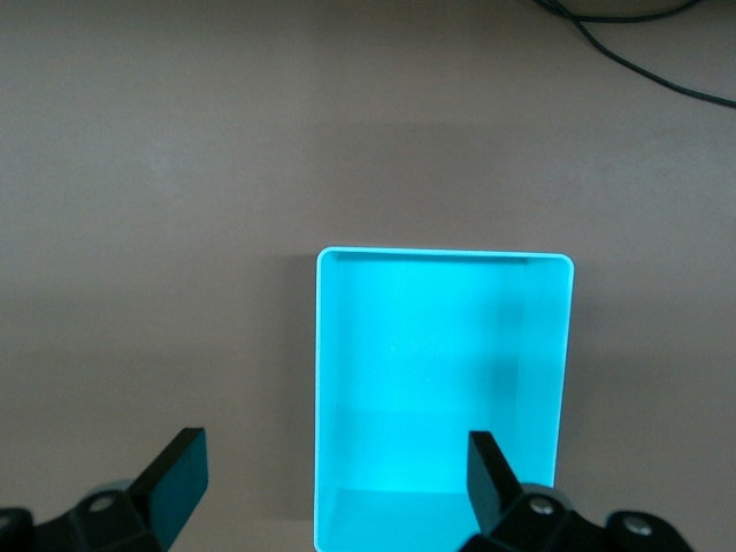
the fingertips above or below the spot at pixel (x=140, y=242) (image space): Below.
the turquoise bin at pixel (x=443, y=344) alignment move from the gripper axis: Right: 3.9 inches; down: 2.4 inches.
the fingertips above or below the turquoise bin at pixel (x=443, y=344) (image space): Below.
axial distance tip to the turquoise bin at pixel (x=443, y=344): 14.0 inches.
